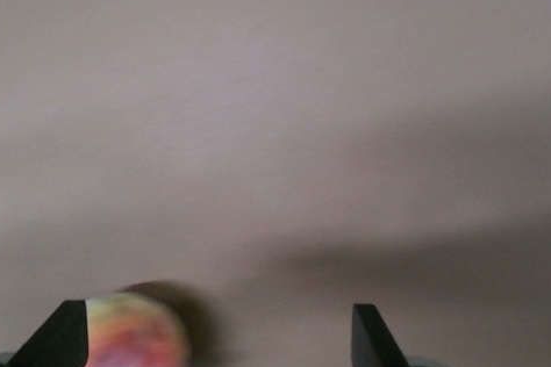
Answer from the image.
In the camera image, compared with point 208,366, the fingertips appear higher.
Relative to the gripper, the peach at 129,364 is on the left.
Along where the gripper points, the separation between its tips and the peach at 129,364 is 51 mm.
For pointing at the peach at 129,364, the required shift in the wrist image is down.
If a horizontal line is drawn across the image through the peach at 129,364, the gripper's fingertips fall above it.
